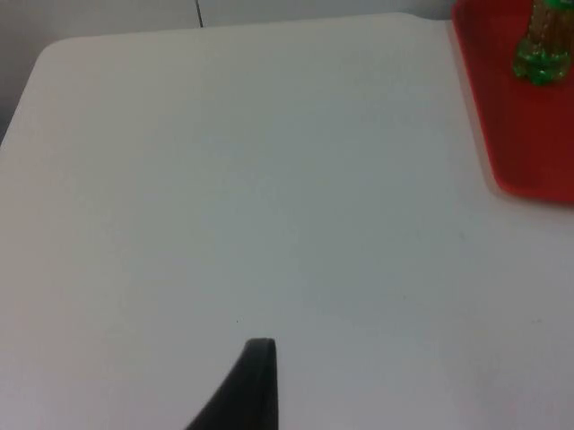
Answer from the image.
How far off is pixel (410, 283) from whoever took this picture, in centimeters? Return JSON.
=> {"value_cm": 46}
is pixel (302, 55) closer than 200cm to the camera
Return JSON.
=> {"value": true}
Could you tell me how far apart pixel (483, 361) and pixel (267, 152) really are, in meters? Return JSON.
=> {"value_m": 0.29}
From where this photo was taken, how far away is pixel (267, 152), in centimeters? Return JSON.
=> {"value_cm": 58}
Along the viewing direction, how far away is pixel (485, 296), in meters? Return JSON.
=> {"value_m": 0.45}
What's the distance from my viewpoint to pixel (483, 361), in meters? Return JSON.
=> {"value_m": 0.41}
